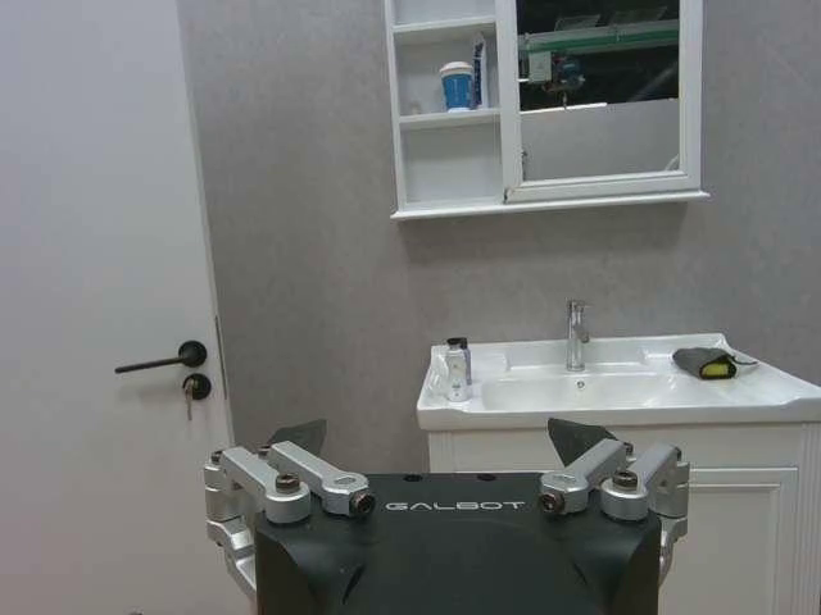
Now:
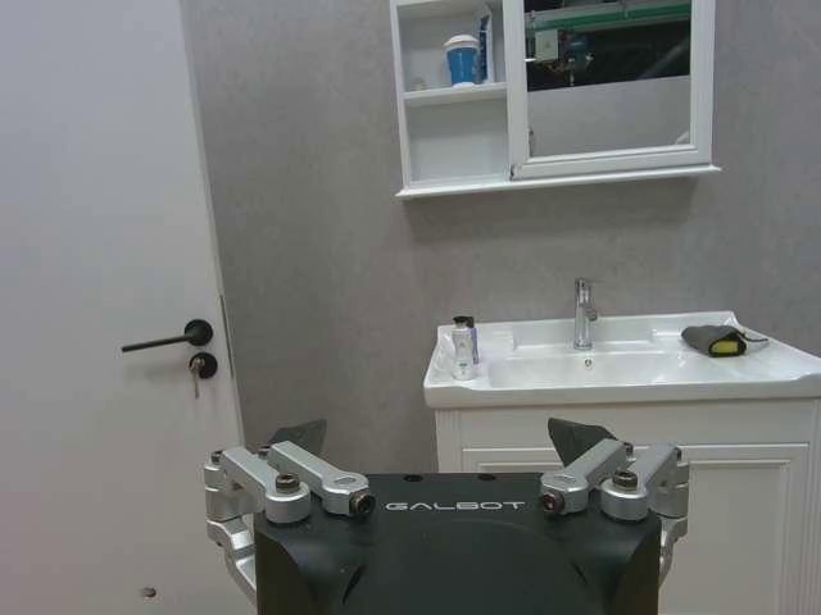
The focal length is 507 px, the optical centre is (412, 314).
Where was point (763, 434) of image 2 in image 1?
[754, 458]
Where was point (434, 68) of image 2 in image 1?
[429, 93]
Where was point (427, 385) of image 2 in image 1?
[421, 407]
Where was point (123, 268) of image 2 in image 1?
[119, 289]
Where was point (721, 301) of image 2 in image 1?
[711, 324]
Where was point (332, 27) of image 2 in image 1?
[330, 52]
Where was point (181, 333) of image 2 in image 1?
[175, 355]
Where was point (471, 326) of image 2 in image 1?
[464, 347]
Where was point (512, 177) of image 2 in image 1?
[506, 200]
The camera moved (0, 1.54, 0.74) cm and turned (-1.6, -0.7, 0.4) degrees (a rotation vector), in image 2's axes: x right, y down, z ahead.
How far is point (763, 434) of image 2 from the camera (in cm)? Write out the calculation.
In image 1: (754, 458)
Lens distortion: small
With the camera's turn undone = (754, 458) rotated by (1.6, 0.7, -0.4) degrees = (761, 442)
Disparity in y = 442 - 434 = 8 px, too small to triangulate
Depth ≈ 93.3 cm
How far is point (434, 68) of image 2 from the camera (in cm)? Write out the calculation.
In image 1: (429, 93)
Lens distortion: small
With the camera's turn undone = (429, 93) rotated by (1.6, 0.7, -0.4) degrees = (434, 76)
Disparity in y = 76 - 68 = 8 px, too small to triangulate
Depth ≈ 127.5 cm
